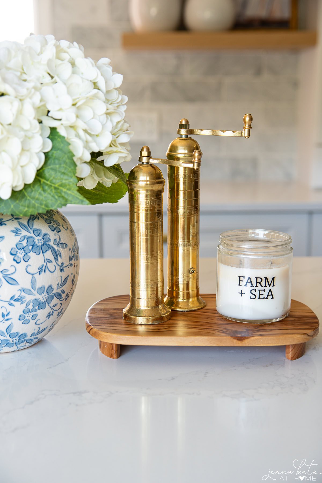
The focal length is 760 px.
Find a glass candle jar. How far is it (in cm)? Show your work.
Position in the image: (254, 276)
Endpoints: (253, 323), (255, 229)
Apparent span = √((255 - 253)² + (323 - 229)²) = 94 px
True span ≈ 10.2 cm
Depth = focal length · true span / apparent span = 760 · 10.2 / 94 = 82.5 cm
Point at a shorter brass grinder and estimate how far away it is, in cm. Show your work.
Position in the image: (146, 244)
Endpoints: (145, 146), (146, 322)
Apparent span = √((146 - 145)² + (322 - 146)²) = 176 px
True span ≈ 19.2 cm
Depth = focal length · true span / apparent span = 760 · 19.2 / 176 = 82.9 cm
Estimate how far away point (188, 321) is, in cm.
84.1
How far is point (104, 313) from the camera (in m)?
0.858
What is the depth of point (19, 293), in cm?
79.9
